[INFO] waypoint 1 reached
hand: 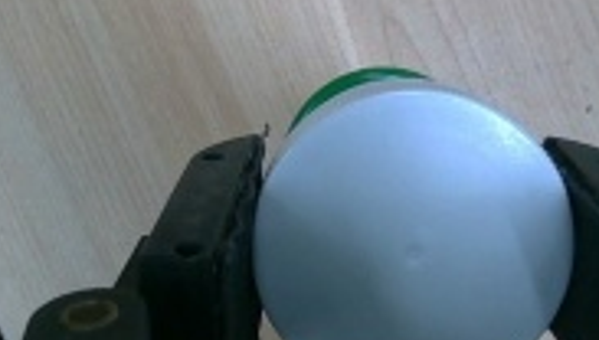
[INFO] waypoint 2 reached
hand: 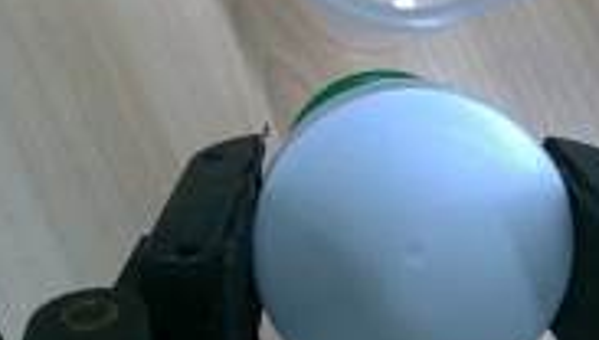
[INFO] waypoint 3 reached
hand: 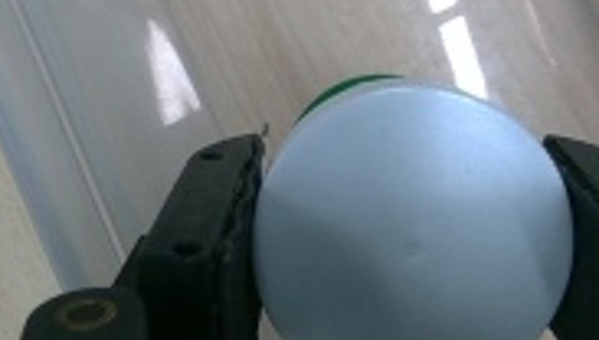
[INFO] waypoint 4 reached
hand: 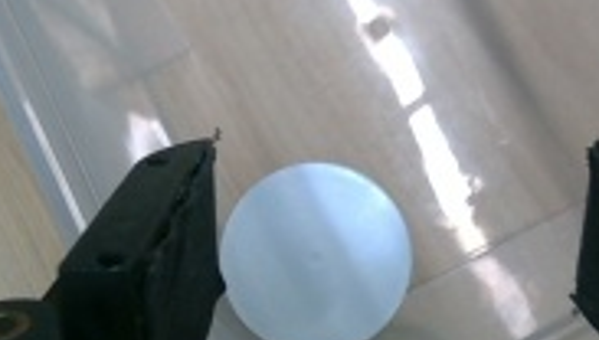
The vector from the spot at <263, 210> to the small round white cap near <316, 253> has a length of 14 mm.
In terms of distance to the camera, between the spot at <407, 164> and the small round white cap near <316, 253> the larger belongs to the spot at <407, 164>.
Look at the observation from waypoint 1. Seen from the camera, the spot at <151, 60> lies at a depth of 193 mm.
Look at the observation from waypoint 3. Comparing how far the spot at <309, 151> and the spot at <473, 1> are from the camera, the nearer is the spot at <309, 151>.
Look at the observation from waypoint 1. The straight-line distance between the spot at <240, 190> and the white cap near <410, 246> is 22 mm.
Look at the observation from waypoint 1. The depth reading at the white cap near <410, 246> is 81 mm.
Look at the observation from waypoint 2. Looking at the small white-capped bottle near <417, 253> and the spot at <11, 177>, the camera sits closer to the small white-capped bottle near <417, 253>.
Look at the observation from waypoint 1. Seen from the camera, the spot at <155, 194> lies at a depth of 198 mm.
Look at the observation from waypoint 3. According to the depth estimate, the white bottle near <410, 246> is 79 mm from the camera.
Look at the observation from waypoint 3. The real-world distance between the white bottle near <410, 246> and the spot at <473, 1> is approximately 111 mm.
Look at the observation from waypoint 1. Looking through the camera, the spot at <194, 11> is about 192 mm away.
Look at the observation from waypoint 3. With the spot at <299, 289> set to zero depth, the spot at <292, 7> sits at 94 mm.
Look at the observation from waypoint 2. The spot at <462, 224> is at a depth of 82 mm.
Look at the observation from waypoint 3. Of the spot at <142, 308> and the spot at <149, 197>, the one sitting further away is the spot at <149, 197>.
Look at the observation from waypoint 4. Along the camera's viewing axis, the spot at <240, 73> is 207 mm out.
